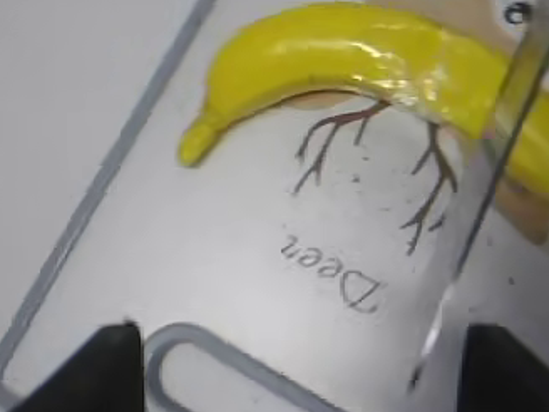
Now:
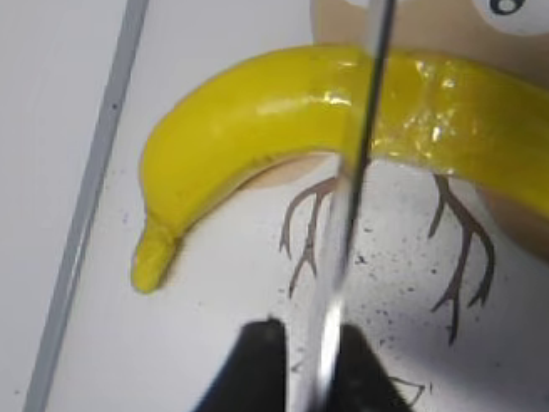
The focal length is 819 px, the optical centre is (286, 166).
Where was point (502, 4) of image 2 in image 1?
[514, 15]
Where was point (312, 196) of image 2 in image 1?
[330, 124]
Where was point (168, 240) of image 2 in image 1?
[214, 128]
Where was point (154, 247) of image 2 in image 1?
[202, 130]
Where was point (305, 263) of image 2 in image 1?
[312, 173]
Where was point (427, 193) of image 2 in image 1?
[419, 141]
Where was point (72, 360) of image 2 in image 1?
[111, 204]
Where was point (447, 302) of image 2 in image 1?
[413, 224]
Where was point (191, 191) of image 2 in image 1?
[246, 89]
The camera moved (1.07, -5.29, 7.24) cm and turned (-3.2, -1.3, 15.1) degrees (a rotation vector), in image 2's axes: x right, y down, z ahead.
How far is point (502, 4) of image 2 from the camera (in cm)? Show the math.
Match in image 1: (514, 15)
Lens distortion: small
Corrected for the turn = (514, 15) rotated by (3.2, 1.3, -15.1) degrees = (483, -91)
Parallax in y = -91 - 4 = -95 px
Pixels from centre = -91 - 166 = -257 px
Depth = (focal length * move down - pixels from centre * move ahead) / parallax = (819 * (-5.29) - (-257) * 7.24) / (-95) = (-4332.51 - (-1860.68)) / (-95) = -2471.83 / (-95) = 26.0 cm
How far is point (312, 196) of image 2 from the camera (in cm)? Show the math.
Match in image 1: (330, 124)
Lens distortion: small
Corrected for the turn = (330, 124) rotated by (3.2, 1.3, -15.1) degrees = (330, 66)
Parallax in y = 66 - 196 = -130 px
Pixels from centre = 66 - 166 = -100 px
Depth = (focal length * move down - pixels from centre * move ahead) / parallax = (819 * (-5.29) - (-100) * 7.24) / (-130) = (-4332.51 - (-724)) / (-130) = -3608.51 / (-130) = 27.8 cm
